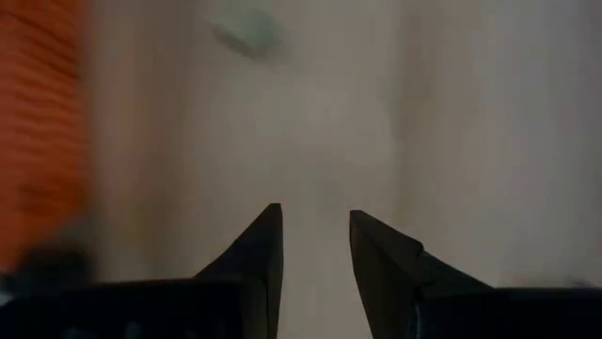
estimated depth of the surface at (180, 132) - 6.5 inches.
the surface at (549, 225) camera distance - 6.7 inches.
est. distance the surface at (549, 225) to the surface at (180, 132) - 8.4 inches.
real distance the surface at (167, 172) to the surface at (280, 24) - 3.9 inches.
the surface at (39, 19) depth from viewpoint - 5.2 inches.
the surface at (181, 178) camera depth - 6.5 inches.
